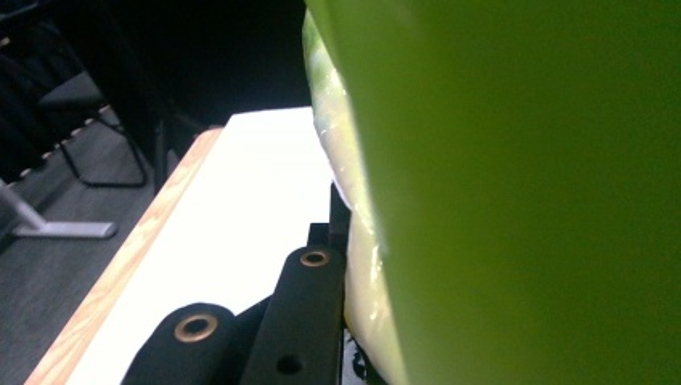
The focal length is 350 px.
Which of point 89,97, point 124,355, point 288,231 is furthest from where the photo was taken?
point 89,97

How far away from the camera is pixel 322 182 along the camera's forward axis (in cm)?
46.9

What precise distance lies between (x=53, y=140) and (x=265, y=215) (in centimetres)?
234.1

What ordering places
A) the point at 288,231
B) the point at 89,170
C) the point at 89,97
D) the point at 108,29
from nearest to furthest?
the point at 288,231 → the point at 108,29 → the point at 89,97 → the point at 89,170

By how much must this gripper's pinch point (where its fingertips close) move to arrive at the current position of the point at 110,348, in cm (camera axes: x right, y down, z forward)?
(-23.2, 14.3, 22.0)

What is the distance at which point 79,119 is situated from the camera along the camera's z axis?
2.358m

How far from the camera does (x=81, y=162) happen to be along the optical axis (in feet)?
6.485

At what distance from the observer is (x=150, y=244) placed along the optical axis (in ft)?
1.470

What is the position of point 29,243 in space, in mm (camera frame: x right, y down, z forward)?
(-1398, 226, 1555)

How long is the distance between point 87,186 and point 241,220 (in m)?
1.809

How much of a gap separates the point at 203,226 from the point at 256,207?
0.231 feet

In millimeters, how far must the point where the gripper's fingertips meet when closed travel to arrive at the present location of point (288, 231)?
309

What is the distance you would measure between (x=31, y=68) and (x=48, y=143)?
43.7 cm

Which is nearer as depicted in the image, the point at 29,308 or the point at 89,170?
the point at 29,308

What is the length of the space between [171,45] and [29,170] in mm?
1482

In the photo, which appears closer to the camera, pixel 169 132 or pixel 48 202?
pixel 169 132

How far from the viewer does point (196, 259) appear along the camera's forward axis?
403mm

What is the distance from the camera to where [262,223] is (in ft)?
1.405

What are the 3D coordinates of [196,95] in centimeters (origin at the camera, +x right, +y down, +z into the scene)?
(-58.7, -39.8, 141.7)

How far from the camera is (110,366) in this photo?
321 millimetres

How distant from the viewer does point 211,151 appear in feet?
1.894

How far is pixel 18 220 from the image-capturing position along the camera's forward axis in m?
1.637

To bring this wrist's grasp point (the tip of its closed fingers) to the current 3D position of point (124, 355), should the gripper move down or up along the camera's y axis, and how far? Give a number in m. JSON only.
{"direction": "down", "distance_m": 0.146}

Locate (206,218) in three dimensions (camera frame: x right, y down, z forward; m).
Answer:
(-0.175, 0.034, 0.453)

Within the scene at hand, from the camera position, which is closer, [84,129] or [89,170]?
[89,170]

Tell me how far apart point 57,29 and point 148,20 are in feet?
0.940
